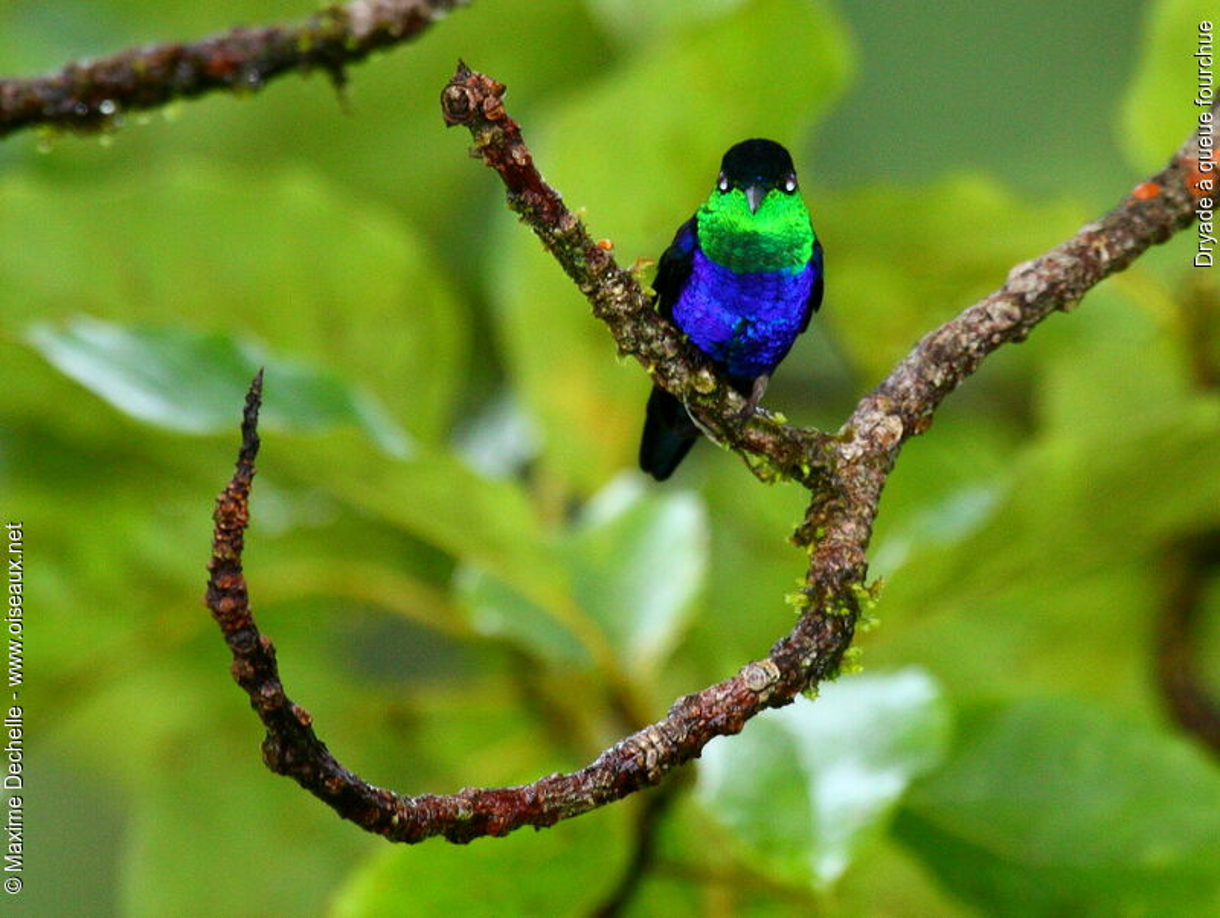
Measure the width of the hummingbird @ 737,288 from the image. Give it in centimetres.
about 3.9 centimetres

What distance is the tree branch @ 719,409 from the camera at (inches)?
about 18.2 inches

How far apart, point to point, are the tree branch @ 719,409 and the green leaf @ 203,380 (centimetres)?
about 19.5 centimetres

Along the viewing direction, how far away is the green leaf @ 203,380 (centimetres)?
about 60.4 centimetres

